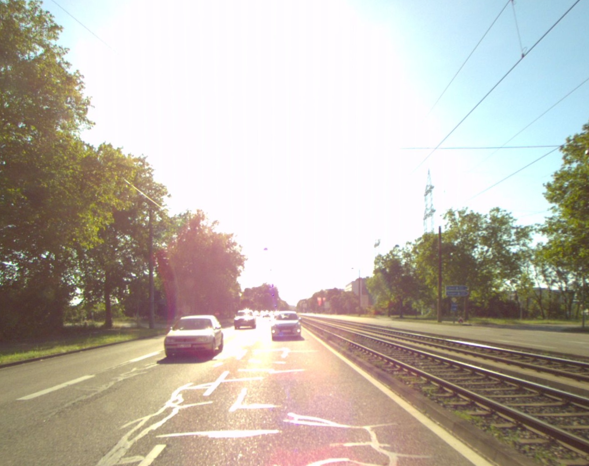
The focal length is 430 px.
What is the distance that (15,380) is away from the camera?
10.5 meters

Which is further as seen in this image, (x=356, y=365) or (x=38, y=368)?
(x=38, y=368)

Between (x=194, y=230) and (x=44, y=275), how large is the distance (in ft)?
121

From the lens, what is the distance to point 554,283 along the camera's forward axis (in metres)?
74.4

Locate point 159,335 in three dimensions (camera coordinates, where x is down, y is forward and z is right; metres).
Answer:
(7.21, 28.91, -9.58)

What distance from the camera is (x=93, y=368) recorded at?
12499mm

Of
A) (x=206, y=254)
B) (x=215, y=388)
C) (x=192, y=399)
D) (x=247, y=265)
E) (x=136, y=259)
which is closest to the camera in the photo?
(x=192, y=399)

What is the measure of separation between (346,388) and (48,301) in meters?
26.4

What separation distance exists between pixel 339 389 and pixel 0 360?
12094 mm

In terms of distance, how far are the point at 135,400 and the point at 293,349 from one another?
413 inches

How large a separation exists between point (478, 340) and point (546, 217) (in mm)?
20753

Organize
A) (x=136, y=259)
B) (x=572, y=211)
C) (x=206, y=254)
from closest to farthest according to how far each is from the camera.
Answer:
(x=572, y=211), (x=136, y=259), (x=206, y=254)

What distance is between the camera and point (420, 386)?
8.85 metres

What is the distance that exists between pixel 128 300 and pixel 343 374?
117ft

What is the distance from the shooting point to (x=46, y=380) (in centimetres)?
1018

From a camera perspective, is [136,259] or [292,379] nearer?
[292,379]

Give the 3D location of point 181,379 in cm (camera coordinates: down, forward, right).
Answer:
(362, 1002, -283)

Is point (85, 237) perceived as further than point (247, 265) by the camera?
No

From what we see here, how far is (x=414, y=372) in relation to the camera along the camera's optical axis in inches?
432

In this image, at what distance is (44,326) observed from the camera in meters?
28.5

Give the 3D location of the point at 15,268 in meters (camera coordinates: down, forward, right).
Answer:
(2.50, 28.94, -19.48)

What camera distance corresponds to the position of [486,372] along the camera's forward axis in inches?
412

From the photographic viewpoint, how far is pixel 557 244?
32.8m
